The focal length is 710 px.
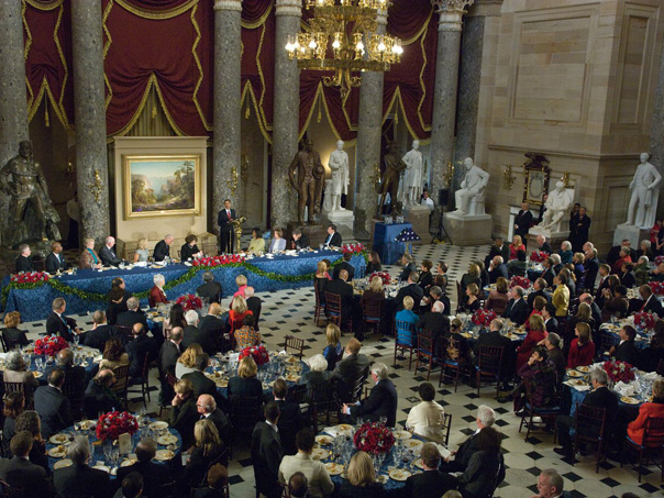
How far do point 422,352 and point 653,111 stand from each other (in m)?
11.4

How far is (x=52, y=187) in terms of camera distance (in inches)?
705

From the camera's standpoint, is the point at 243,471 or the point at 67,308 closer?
the point at 243,471

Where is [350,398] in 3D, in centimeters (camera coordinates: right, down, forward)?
(21, 176, 841)

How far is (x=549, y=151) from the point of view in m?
18.6

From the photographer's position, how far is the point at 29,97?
48.0ft

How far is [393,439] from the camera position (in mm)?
6501

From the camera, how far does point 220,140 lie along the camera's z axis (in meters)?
16.9

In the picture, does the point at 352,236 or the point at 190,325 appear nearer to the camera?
the point at 190,325

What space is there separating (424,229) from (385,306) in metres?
8.50

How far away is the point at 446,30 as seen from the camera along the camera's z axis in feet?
64.3

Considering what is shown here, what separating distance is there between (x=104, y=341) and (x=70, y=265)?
737 cm

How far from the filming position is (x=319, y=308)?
1275 centimetres

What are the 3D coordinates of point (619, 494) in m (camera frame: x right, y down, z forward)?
(3.12, 2.66, 7.78)

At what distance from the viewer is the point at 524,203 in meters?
19.6

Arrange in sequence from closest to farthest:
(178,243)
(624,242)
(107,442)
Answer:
(107,442), (624,242), (178,243)

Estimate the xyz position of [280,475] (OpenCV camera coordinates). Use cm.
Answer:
(-44, 194, 611)

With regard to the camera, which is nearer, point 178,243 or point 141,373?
point 141,373

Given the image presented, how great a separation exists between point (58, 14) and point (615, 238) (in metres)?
14.1

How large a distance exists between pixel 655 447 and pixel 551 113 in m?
12.3

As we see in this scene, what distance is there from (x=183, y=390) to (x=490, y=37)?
1609 cm

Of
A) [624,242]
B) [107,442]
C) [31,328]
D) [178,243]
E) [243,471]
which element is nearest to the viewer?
[107,442]

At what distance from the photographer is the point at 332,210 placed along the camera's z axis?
1881cm
